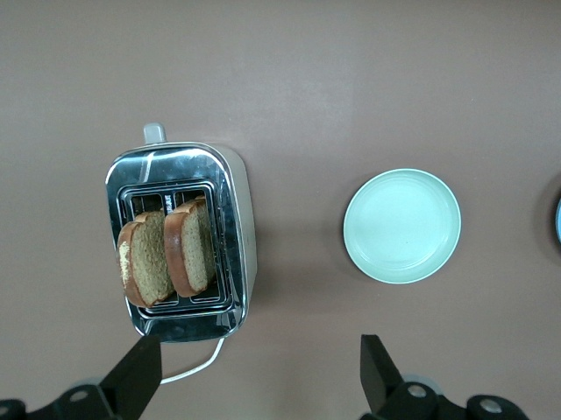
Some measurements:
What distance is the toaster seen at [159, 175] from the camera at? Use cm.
It's 39.0 centimeters away.

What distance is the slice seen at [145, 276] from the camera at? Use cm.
It's 38.3 centimeters away.

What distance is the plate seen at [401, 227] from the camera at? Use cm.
It's 58.5 centimeters away.

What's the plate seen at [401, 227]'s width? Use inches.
Best guess: 7.8 inches.

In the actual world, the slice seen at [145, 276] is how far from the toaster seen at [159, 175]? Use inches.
Just about 4.6 inches.

